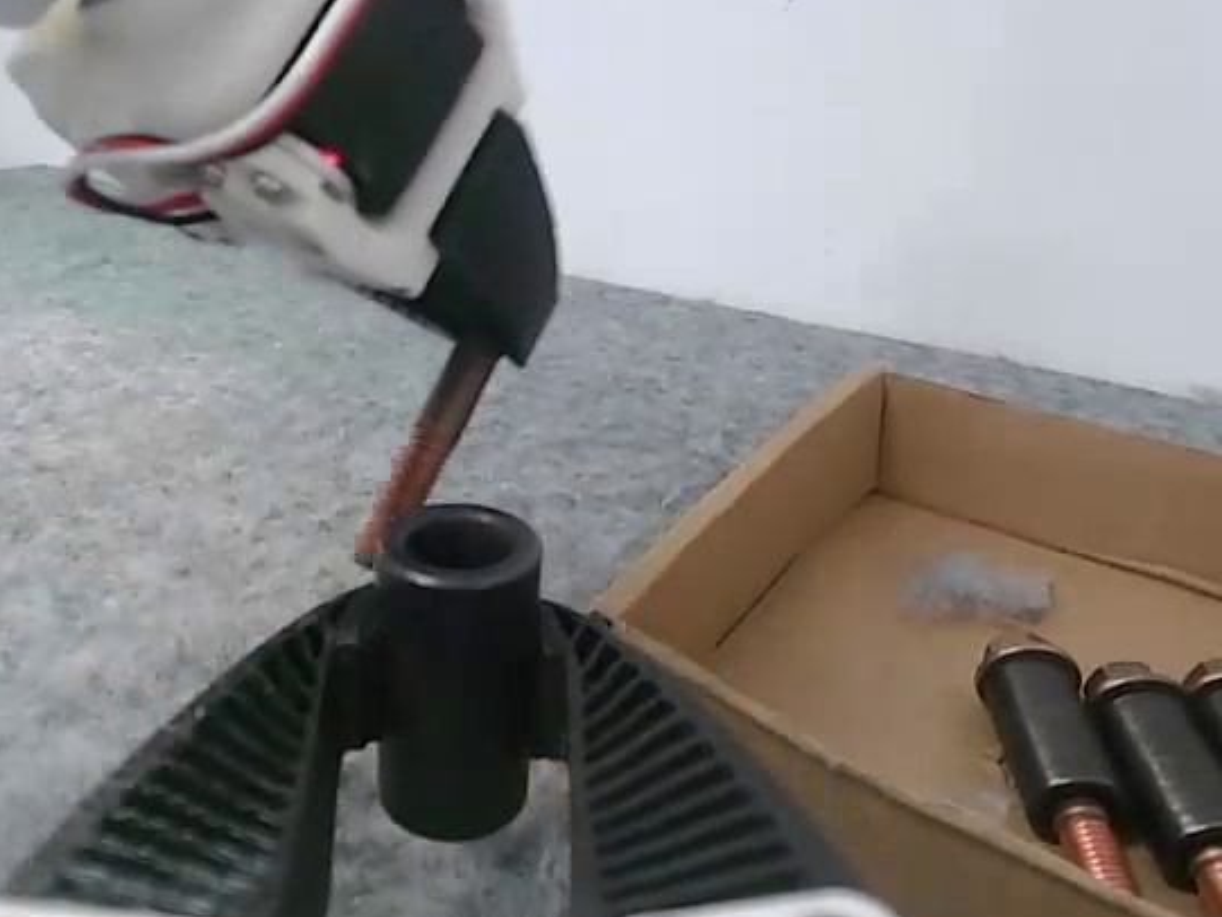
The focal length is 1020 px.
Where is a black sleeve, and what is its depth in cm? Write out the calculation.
Location: (457, 714)
Edges: (446, 504), (458, 840)
Apparent span = √((458 − 446)² + (840 − 504)²) = 336 px
Real span ≈ 3.7 cm
Depth = focal length × real span / apparent span = 1020 × 3.7 / 336 = 11.2 cm
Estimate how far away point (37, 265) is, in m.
0.500
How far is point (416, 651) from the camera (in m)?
0.107
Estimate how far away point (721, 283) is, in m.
0.467
